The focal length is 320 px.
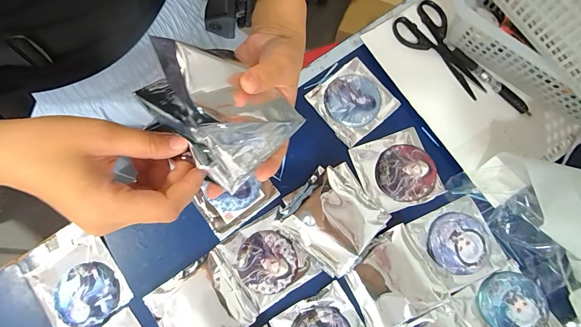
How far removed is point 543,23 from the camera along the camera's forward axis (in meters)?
0.346

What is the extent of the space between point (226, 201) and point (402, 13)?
36.3 centimetres

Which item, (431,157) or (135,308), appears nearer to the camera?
(135,308)

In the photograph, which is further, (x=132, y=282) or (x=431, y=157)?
(x=431, y=157)

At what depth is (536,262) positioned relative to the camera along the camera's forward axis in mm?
401

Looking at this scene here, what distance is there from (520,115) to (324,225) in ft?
1.016

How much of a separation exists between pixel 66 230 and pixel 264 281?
257 millimetres

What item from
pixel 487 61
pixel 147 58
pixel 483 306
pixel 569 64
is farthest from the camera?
pixel 487 61

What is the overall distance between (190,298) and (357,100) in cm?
32.5

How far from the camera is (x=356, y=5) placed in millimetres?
1167

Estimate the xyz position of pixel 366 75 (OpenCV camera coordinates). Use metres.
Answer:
(0.104, -0.122, 0.455)

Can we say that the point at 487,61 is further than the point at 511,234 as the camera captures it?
Yes

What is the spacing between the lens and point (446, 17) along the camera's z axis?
0.467 meters

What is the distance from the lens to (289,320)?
385 millimetres

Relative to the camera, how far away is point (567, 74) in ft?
1.176

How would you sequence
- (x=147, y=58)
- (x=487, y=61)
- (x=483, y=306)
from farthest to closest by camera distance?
(x=487, y=61) > (x=483, y=306) > (x=147, y=58)

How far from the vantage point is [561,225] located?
1.090 feet

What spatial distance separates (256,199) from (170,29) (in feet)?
0.708

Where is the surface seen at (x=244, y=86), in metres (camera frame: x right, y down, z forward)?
(-0.033, -0.054, 0.228)

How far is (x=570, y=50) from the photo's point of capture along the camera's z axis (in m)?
0.337

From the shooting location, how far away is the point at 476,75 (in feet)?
1.508

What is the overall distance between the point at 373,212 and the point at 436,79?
226 millimetres

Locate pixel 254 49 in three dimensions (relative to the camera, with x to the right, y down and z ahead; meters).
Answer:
(-0.033, -0.101, 0.288)
